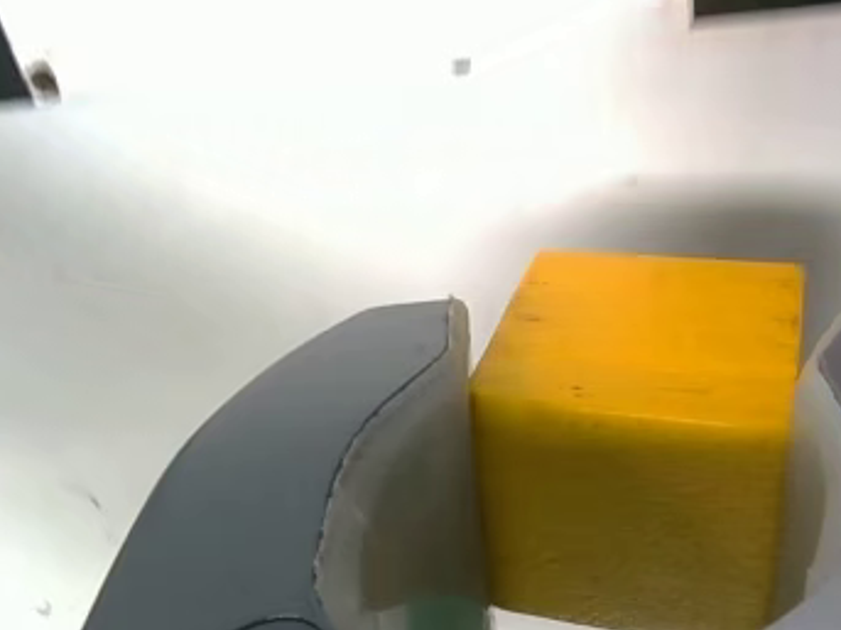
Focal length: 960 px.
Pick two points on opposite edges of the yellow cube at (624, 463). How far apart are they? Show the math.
Real size ~ 5.3 cm
Opposite edges: (608, 627), (646, 259)
Apparent size = sqrt((646 - 608)**2 + (627 - 259)**2) = 370 px
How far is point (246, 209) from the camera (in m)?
0.255
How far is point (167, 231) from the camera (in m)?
0.264
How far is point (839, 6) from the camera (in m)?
0.197
